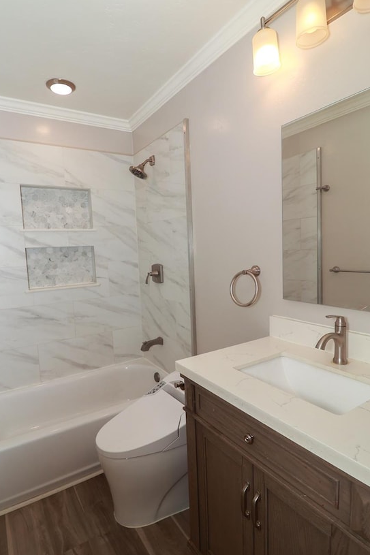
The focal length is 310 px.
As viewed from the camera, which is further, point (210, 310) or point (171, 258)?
point (171, 258)

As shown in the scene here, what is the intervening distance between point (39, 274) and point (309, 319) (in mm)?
1981

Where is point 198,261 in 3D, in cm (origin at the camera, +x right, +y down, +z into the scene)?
(8, -10, 195)

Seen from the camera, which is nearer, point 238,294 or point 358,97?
point 358,97

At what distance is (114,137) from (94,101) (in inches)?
15.4

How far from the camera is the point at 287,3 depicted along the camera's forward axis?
47.9 inches

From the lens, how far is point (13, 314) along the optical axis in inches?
88.1

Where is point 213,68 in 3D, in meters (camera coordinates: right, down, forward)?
(0.15, -1.12, 1.69)

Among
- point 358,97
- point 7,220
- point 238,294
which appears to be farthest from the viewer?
point 7,220

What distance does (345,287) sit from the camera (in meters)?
1.19

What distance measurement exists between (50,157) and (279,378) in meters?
2.19

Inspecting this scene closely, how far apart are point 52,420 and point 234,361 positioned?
5.92 ft

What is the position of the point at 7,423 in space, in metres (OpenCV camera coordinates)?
(-1.28, 1.05, 2.18)

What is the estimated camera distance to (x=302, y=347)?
1325mm

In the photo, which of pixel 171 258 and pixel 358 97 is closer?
pixel 358 97

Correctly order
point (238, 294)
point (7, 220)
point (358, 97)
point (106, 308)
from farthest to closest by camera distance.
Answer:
point (106, 308) → point (7, 220) → point (238, 294) → point (358, 97)

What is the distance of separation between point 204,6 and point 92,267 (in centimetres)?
184

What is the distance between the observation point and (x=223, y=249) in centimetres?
173

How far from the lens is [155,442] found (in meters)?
1.42

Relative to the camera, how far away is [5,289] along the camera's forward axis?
220cm

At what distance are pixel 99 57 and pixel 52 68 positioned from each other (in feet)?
0.99

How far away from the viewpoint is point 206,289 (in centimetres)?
190

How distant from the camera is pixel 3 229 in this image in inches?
85.5
